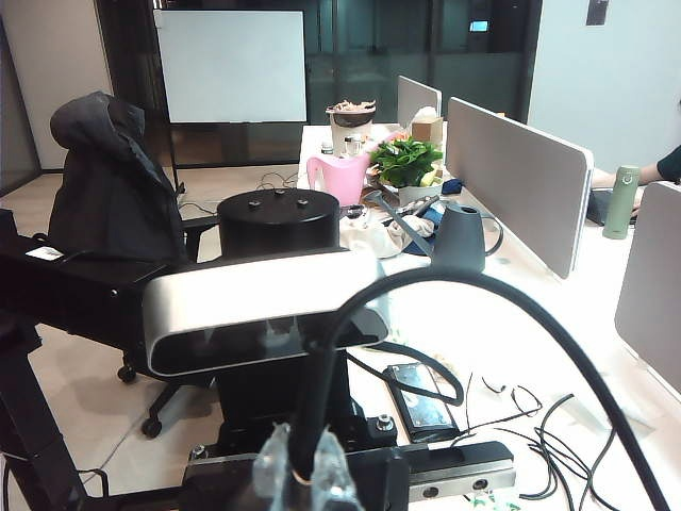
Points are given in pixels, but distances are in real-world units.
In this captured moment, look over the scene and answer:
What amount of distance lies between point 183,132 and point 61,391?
2.88m

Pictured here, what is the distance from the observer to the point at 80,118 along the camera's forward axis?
4.580 feet

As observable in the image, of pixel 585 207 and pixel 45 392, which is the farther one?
pixel 45 392

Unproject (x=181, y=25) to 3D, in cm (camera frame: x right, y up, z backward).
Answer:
(-117.3, 162.3, -345.1)

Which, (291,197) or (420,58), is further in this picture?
(420,58)

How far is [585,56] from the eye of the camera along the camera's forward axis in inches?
139.67

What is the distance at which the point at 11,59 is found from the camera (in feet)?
13.26

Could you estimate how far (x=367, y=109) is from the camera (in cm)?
240.7

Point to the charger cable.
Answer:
[447, 279]

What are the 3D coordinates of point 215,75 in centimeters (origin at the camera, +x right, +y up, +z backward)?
(-96.9, 132.0, -358.9)

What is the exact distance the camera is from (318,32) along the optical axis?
4.26 m

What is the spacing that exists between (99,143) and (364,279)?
1484 mm

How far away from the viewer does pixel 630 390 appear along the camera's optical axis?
868mm

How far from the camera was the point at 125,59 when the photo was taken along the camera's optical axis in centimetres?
415.5

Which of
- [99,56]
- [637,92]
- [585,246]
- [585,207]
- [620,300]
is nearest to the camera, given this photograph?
[620,300]

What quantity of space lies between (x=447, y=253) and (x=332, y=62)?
3545 millimetres

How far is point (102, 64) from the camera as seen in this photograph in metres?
4.14

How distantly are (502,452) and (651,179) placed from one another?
198.4 centimetres
